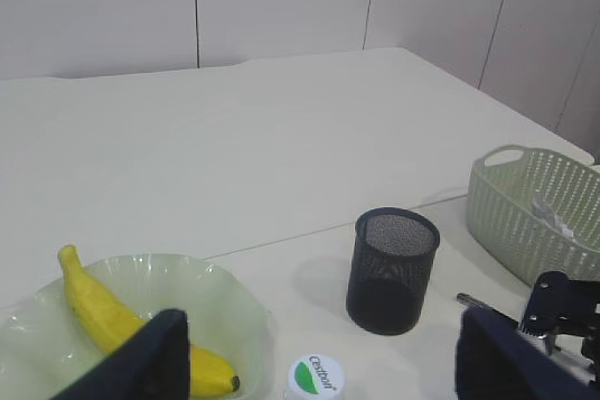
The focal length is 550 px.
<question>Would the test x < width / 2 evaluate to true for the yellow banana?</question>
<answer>yes</answer>
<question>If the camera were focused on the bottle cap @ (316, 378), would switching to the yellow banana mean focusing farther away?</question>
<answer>yes</answer>
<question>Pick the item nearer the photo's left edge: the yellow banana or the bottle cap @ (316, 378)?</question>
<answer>the yellow banana</answer>
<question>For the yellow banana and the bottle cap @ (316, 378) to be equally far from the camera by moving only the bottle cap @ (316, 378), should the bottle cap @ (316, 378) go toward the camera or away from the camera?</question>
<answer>away from the camera</answer>
